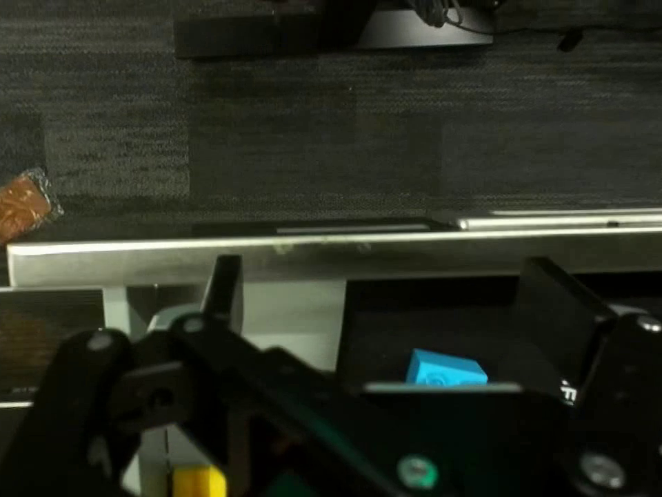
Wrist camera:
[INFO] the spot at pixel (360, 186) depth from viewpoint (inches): 44.0
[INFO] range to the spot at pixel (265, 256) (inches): 9.2
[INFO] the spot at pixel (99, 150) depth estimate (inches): 42.6
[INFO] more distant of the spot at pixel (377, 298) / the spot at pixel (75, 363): spot at pixel (377, 298)
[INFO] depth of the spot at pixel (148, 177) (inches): 43.0
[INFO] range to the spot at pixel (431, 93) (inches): 43.6
